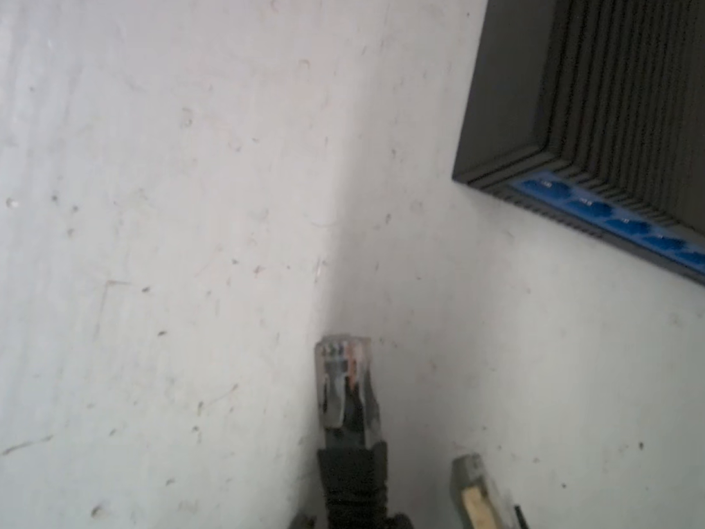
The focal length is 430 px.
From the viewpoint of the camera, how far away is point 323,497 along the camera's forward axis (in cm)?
9.7

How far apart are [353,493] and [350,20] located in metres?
0.101

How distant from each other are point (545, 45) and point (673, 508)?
0.143 m

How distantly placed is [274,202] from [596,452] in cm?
11.7

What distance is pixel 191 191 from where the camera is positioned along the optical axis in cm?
9.2

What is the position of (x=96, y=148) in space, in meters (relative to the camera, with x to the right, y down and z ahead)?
(-0.050, -0.021, 0.086)

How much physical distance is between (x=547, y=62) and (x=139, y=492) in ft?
0.385

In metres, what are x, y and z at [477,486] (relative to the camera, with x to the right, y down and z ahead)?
(0.029, 0.049, 0.099)

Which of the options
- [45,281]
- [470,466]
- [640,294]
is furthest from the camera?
[640,294]

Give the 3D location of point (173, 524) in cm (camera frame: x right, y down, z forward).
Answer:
(-3.7, 5.0, 8.6)

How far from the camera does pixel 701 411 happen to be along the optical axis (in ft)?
0.483

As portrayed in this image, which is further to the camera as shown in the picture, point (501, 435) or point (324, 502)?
point (501, 435)

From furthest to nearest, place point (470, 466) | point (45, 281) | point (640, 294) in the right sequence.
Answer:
point (640, 294) → point (470, 466) → point (45, 281)

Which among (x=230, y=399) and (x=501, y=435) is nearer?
(x=230, y=399)

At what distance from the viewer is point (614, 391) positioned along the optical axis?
0.133 meters

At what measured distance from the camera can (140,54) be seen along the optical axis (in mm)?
90

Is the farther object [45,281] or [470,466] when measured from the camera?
[470,466]

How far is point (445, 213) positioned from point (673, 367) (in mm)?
99

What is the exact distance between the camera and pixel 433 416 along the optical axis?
10.9 centimetres

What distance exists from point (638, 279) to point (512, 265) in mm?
51

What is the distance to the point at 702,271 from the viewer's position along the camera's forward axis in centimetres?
13.5

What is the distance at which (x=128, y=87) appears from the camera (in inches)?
3.49

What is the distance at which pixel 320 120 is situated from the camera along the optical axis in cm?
10.3
